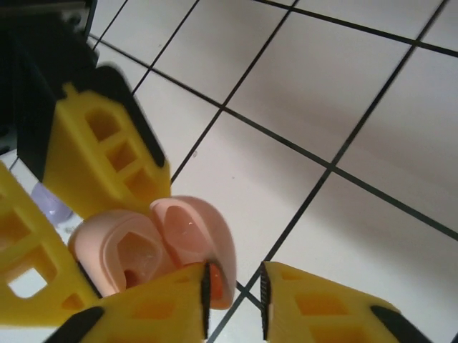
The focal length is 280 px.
gripper move toward the tile near x=312, y=85 ... right 2.3 inches, then up 1.5 inches, then forward 5.8 inches
